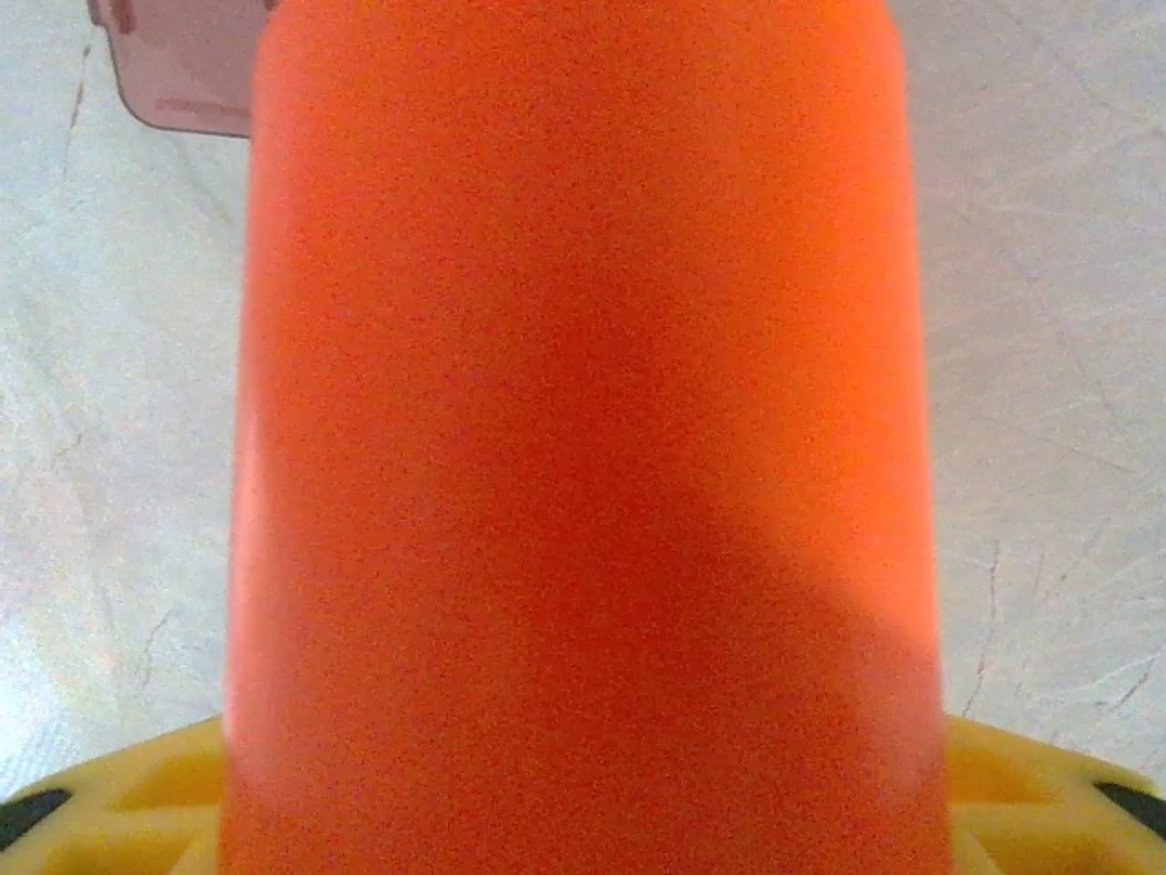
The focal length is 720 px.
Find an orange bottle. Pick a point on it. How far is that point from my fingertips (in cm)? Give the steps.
Where the fingertips would meet: pixel (578, 710), depth ~ 9.3 cm
Orange bottle: pixel (580, 575), depth ~ 4.7 cm
Forward = object depth - fingertip depth = 4.7 - 9.3 = -4.6 cm
Right of the fingertips ~ 0.0 cm
Down from the fingertips ~ -2.6 cm
Straight-line distance = sqrt(forward**2 + right**2 + down**2) = sqrt((-4.6)**2 + 0.0**2 + (-2.6)**2) = 5.3 cm
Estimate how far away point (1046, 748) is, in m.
0.068
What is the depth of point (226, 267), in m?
0.144
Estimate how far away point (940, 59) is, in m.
0.089
